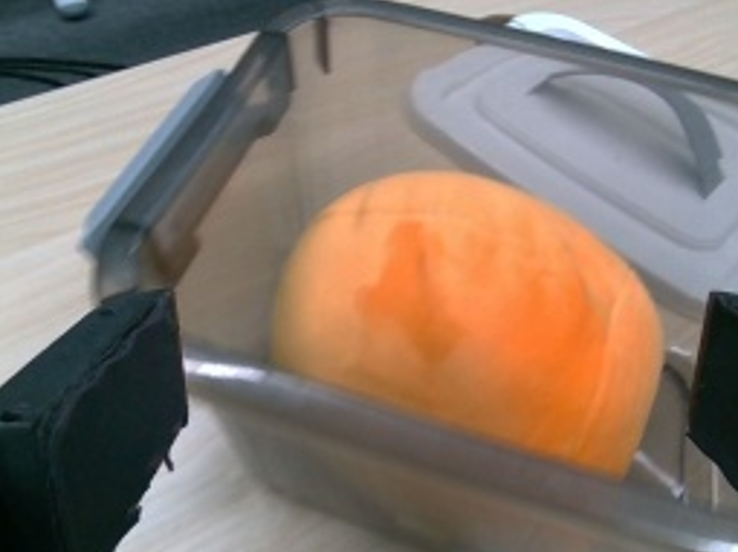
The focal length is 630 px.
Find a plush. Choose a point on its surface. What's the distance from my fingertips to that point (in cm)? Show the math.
Where the fingertips would meet: pixel (435, 333), depth ≈ 11.4 cm
Plush: pixel (464, 310), depth ≈ 18.3 cm
Forward = object depth − fingertip depth = 18.3 − 11.4 = 6.9 cm
Right of the fingertips ≈ 1.4 cm
Down from the fingertips ≈ -0.2 cm
Distance = √(forward² + right² + down²) = √(6.9² + 1.4² + (-0.2)²) = 7.0 cm
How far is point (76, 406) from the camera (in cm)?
6.5
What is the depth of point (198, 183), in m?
0.186
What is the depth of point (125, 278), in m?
0.151
